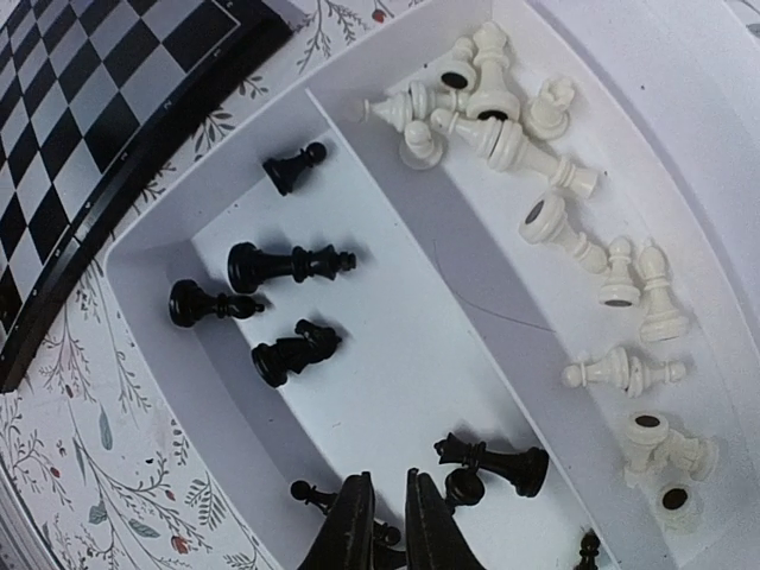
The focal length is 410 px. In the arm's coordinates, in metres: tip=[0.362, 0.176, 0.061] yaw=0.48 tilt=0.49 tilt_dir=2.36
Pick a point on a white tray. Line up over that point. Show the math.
White tray: pixel (444, 371)
Going straight down, the gripper lands at: (408, 425)
Offset right in the image ≈ 0.013 m
Offset up in the image ≈ 0.020 m
Image right, in the arm's axes = (cos(yaw), sin(yaw)) = (cos(0.48), sin(0.48)) = (0.887, 0.462)
Image up, in the arm's axes = (-sin(yaw), cos(yaw)) = (-0.462, 0.887)
Move = offset right · image right + offset up · image up = 0.013 · (0.887, 0.462) + 0.020 · (-0.462, 0.887) = (0.002, 0.024) m
New position = tip + move = (0.362, 0.176) + (0.002, 0.024) = (0.364, 0.200) m
Length of the move = √(0.002² + 0.024²) = 0.024 m
Lined up before moving (within 0.02 m)? 0.024 ≥ 0.02, so no
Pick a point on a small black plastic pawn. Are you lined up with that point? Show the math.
Small black plastic pawn: pixel (283, 171)
Going straight down, the gripper lands at: (408, 425)
Offset right in the image ≈ -0.044 m
Offset up in the image ≈ 0.095 m
Image right, in the arm's axes = (cos(yaw), sin(yaw)) = (cos(0.48), sin(0.48)) = (0.887, 0.462)
Image up, in the arm's axes = (-sin(yaw), cos(yaw)) = (-0.462, 0.887)
Move = offset right · image right + offset up · image up = -0.044 · (0.887, 0.462) + 0.095 · (-0.462, 0.887) = (-0.083, 0.064) m
New position = tip + move = (0.362, 0.176) + (-0.083, 0.064) = (0.279, 0.240) m
Length of the move = √((-0.083)² + 0.064²) = 0.105 m
Lined up (within 0.02 m)? 0.105 ≥ 0.02, so no
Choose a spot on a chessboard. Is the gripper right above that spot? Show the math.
Chessboard: pixel (109, 82)
Going straight down, the gripper lands at: (408, 425)
Offset right in the image ≈ -0.145 m
Offset up in the image ≈ 0.159 m
Image right, in the arm's axes = (cos(yaw), sin(yaw)) = (cos(0.48), sin(0.48)) = (0.887, 0.462)
Image up, in the arm's axes = (-sin(yaw), cos(yaw)) = (-0.462, 0.887)
Move = offset right · image right + offset up · image up = -0.145 · (0.887, 0.462) + 0.159 · (-0.462, 0.887) = (-0.202, 0.074) m
New position = tip + move = (0.362, 0.176) + (-0.202, 0.074) = (0.160, 0.250) m
Length of the move = √((-0.202)² + 0.074²) = 0.215 m
Lined up (within 0.02 m)? 0.215 ≥ 0.02, so no
